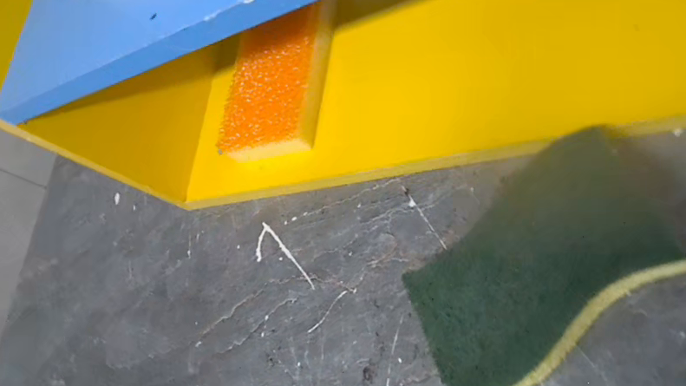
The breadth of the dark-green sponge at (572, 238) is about 6.4 centimetres.
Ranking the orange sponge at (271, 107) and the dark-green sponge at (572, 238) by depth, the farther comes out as the orange sponge.
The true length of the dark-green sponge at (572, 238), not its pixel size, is 10.9 centimetres.
